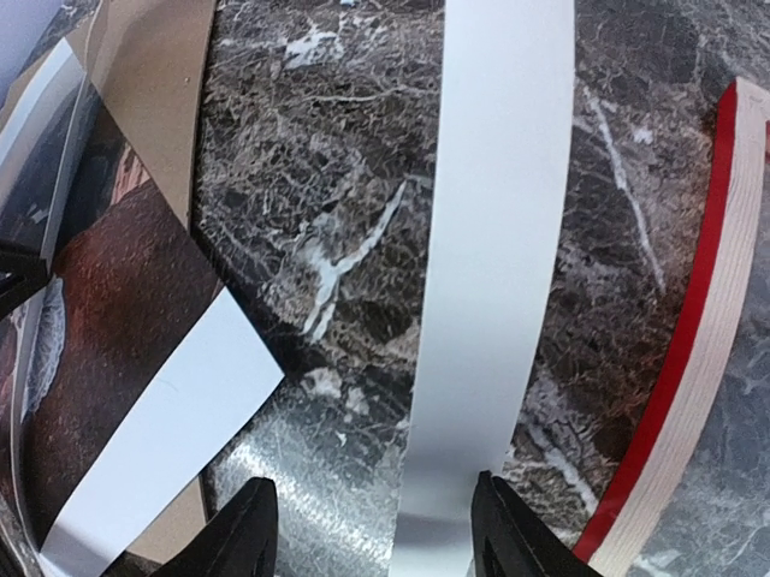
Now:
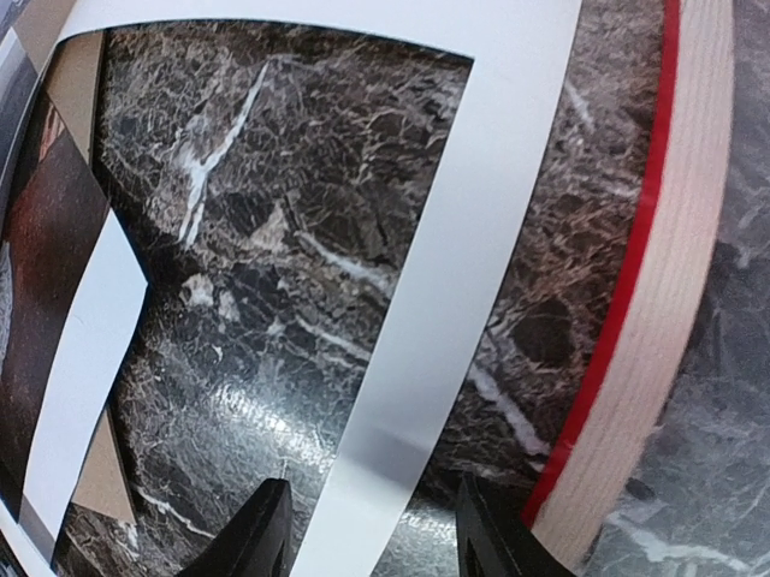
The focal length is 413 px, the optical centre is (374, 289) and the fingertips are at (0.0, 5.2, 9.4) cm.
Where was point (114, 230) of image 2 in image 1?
[230, 309]
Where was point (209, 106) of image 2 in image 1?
[341, 208]
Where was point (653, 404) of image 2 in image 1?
[670, 488]
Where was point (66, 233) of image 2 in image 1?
[155, 295]
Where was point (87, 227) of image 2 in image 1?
[188, 296]
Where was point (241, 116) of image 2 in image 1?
[377, 228]
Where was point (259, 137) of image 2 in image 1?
[397, 254]
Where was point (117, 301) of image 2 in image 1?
[231, 380]
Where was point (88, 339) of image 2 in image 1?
[183, 409]
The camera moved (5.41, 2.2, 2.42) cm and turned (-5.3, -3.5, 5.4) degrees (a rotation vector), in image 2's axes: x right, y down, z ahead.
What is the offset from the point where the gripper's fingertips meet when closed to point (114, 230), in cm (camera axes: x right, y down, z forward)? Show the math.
Same point in image 1: (230, 309)
Lens distortion: too large to triangulate
Depth by eye ≈ 14.0 cm
Right of the camera ≈ -10.2 cm
Down from the camera ≈ -2.3 cm
From the fingertips = (right, down, depth) - fingertips = (-10.2, -2.3, 14.0) - (0.0, 5.2, 9.4) = (-10.2, -7.5, 4.6) cm
Between the fingers? no
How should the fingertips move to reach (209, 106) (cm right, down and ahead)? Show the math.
Same point in image 1: (341, 208)
Lens distortion: too large to triangulate
Depth by eye ≈ 13.5 cm
Right of the camera ≈ -6.1 cm
Down from the camera ≈ -6.8 cm
From the fingertips = (right, down, depth) - fingertips = (-6.1, -6.8, 13.5) - (0.0, 5.2, 9.4) = (-6.1, -12.0, 4.1) cm
Between the fingers? no
